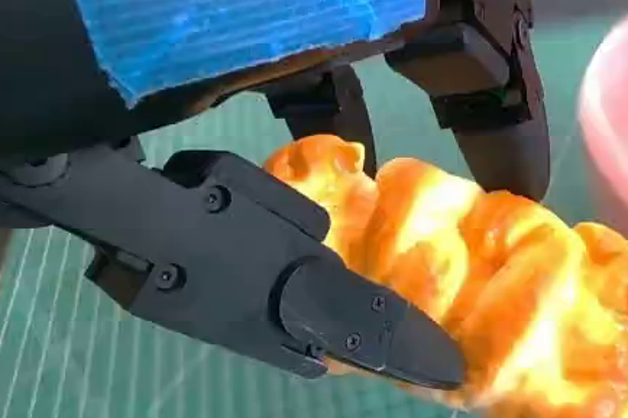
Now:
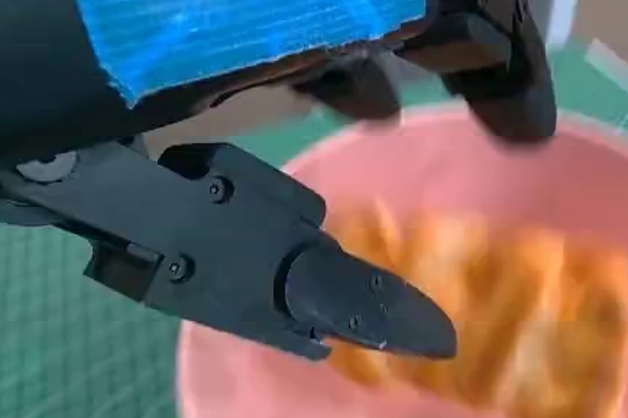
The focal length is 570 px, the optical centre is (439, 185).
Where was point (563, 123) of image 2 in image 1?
out of view
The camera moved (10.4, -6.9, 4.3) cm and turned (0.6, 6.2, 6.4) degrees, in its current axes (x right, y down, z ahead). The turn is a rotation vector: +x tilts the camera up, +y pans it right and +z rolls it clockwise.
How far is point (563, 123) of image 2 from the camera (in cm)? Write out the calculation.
Same point in image 1: out of view, so can't triangulate
Estimated depth ≈ 24.5 cm
